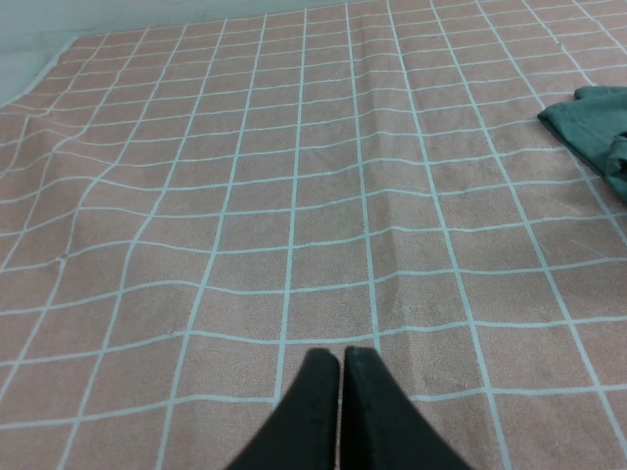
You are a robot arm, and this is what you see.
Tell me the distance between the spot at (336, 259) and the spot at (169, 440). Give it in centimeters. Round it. Best guess: 14 cm.
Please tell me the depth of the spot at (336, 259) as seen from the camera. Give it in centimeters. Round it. Around 35 cm.
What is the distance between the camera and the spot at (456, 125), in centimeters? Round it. Roughly 45 cm.
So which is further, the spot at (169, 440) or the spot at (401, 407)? Farther: the spot at (169, 440)
